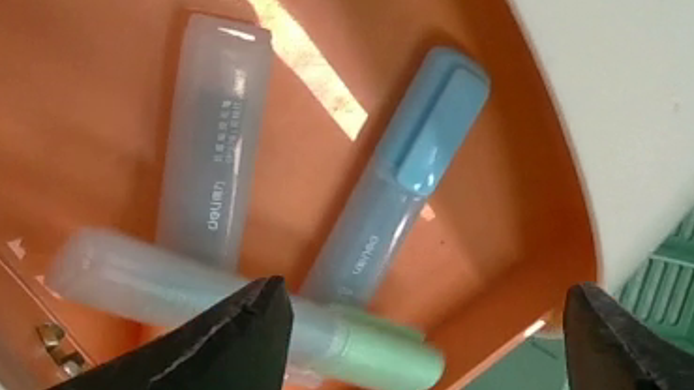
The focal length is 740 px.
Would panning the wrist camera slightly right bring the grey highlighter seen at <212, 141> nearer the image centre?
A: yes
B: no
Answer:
B
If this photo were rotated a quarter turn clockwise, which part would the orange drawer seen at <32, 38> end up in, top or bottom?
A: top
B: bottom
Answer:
A
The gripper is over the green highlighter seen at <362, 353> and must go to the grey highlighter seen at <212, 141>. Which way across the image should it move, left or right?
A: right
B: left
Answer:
B
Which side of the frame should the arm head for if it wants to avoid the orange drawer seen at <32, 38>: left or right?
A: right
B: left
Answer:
A
